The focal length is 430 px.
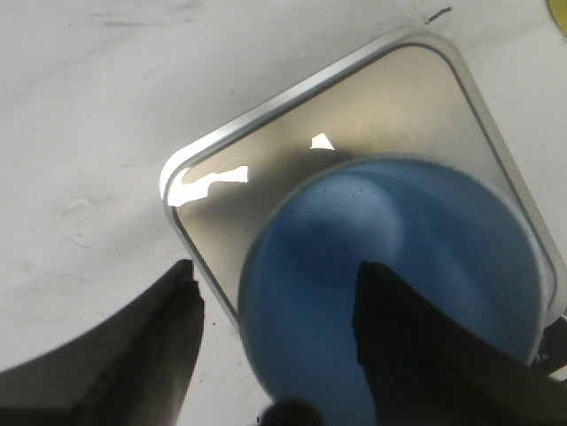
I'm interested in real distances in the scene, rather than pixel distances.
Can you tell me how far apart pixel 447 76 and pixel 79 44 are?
0.561 feet

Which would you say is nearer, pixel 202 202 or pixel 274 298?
pixel 274 298

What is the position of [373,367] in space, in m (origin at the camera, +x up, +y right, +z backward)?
(-0.045, 0.023, -0.112)

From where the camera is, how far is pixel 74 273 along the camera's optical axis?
22.3 cm

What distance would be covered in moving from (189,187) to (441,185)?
0.331 ft

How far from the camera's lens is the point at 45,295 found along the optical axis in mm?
223

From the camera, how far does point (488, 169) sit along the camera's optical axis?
7.39 inches

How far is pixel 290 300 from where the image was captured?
165 mm

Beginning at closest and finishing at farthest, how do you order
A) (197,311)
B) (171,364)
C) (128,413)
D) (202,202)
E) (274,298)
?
1. (128,413)
2. (171,364)
3. (197,311)
4. (274,298)
5. (202,202)

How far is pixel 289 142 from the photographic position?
181 millimetres

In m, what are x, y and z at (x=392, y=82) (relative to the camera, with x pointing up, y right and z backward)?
(0.046, 0.045, -0.181)

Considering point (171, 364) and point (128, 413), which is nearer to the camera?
point (128, 413)

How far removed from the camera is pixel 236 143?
18.1 centimetres

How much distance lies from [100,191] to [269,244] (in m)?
0.098

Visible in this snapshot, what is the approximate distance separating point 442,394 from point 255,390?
6.98 inches

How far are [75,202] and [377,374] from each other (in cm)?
17.4

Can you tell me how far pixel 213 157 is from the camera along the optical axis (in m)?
0.181

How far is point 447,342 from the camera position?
8.1 cm

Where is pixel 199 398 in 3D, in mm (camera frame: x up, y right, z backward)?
(-109, -45, -233)

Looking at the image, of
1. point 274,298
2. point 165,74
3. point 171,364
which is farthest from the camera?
point 165,74

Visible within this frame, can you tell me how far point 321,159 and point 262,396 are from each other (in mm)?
136

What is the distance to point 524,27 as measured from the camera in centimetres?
21.7

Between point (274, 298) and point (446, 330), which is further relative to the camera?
point (274, 298)
